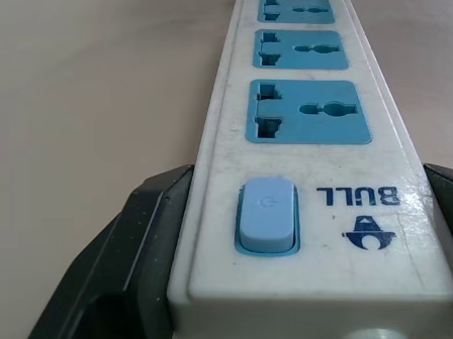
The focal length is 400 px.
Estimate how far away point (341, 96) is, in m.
0.123
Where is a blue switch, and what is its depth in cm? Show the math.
Position in the image: (268, 215)
Opposite edges: (236, 216), (298, 216)
Apparent size = 298 − 236 = 62 px
True size ≈ 1.3 cm
Depth = focal length × true size ÷ apparent size = 400 × 1.3 ÷ 62 = 8.4 cm
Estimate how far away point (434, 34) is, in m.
0.249
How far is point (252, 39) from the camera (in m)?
0.158
